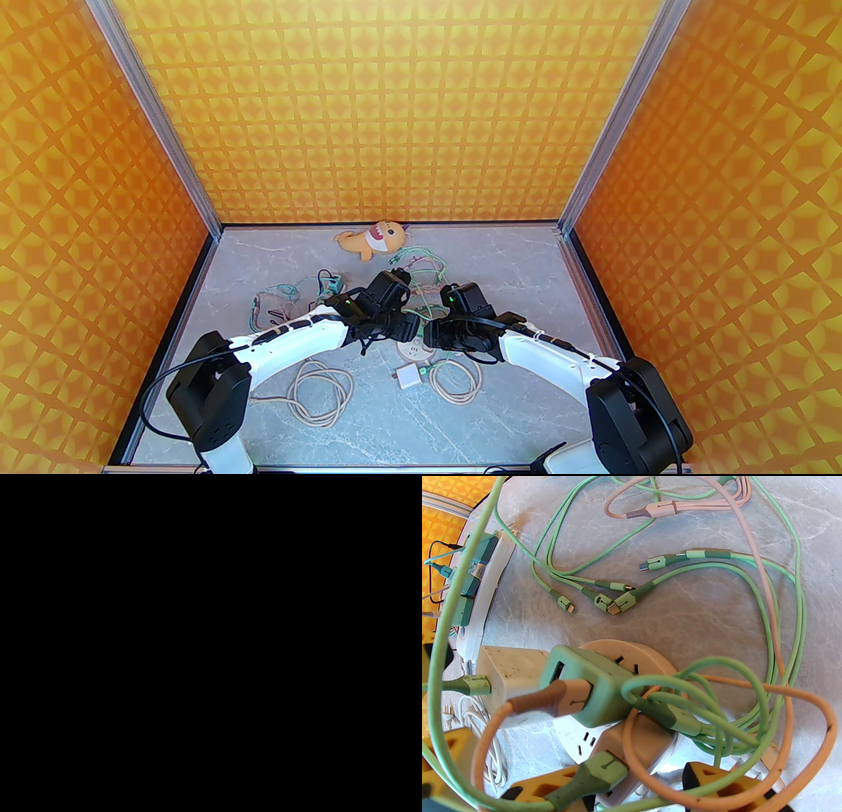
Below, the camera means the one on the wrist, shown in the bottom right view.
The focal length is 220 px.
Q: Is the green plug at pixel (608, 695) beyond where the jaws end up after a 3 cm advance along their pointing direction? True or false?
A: false
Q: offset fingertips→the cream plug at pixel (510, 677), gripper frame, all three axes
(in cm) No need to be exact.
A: left: 7 cm, up: 3 cm, forward: 3 cm
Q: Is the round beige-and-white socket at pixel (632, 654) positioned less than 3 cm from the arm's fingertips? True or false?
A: false
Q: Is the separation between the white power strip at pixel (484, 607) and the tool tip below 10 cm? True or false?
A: false
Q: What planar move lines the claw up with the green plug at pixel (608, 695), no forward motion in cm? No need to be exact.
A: left: 1 cm, up: 3 cm
